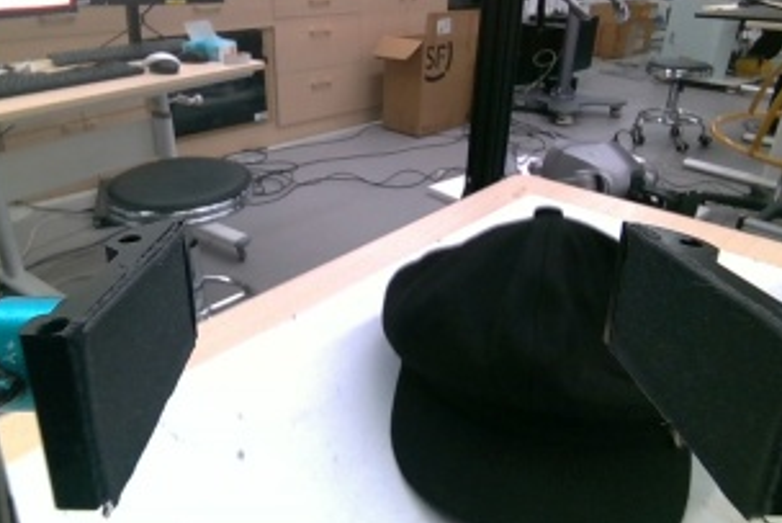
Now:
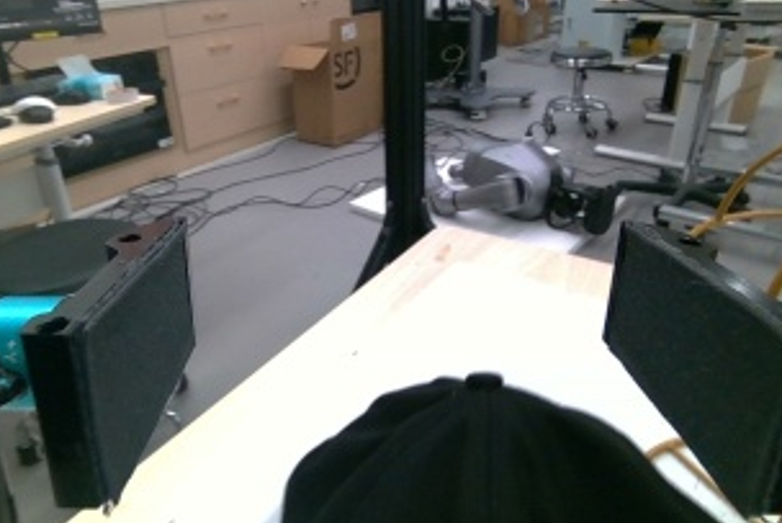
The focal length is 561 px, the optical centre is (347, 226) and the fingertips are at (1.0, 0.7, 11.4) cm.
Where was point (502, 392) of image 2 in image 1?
[560, 218]
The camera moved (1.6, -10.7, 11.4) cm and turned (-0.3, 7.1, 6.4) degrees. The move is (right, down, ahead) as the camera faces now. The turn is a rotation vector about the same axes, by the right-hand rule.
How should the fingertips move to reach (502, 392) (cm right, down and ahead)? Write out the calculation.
Match in image 1: (560, 218)
Lens distortion: small
Corrected for the turn = (560, 218) rotated by (0.3, -7.1, -6.4) degrees = (482, 196)
Parallax in y = 196 - 392 = -196 px
Pixels from centre = 196 - 226 = -30 px
Depth = (focal length * move down - pixels from centre * move ahead) / parallax = (561 * (-10.7) - (-30) * 11.4) / (-196) = (-6002.7 - (-342)) / (-196) = -5660.7 / (-196) = 28.9 cm
Right of the camera = (x - centre x) * depth / focal length = (502 - 347) * 28.9 / 561 = 8.0 cm
Down from the camera = (y - centre y) * depth / focal length = (392 - 226) * 28.9 / 561 = 8.6 cm
From the fingertips = (right, down, depth) - fingertips = (8.0, 8.6, 28.9) - (1.0, 0.7, 11.4) = (7.0, 7.9, 17.5) cm
Would closing now pinch that exact spot? no
